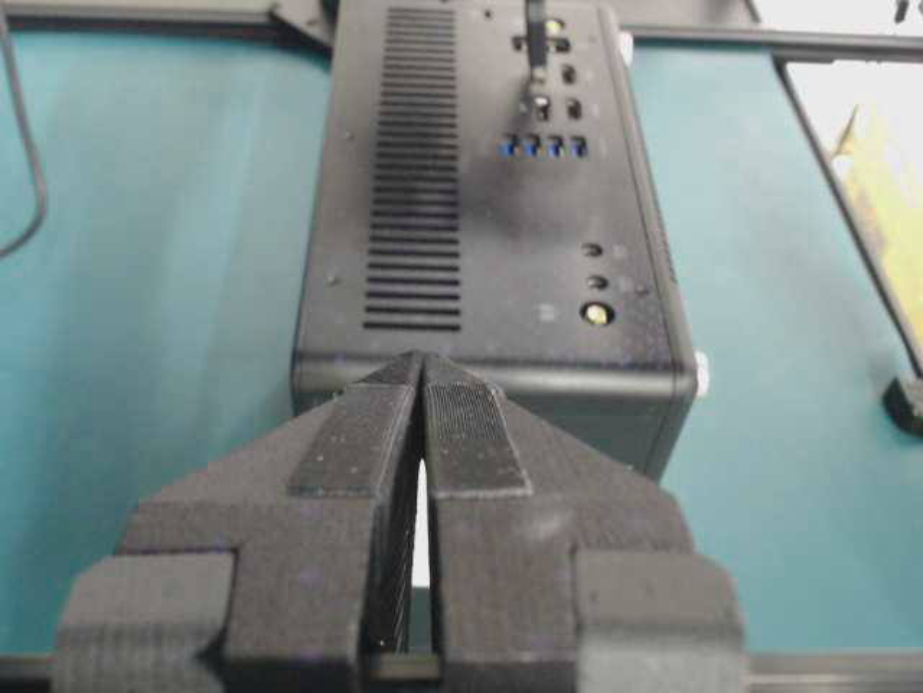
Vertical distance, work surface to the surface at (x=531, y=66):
193 millimetres.
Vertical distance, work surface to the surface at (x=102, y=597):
329 millimetres.
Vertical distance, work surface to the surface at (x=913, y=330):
0 millimetres.
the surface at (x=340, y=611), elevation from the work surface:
330 millimetres.
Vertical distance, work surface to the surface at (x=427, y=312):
189 millimetres.
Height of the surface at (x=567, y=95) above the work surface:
189 millimetres.
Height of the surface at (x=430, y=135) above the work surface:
189 millimetres.
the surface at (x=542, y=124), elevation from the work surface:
189 millimetres.
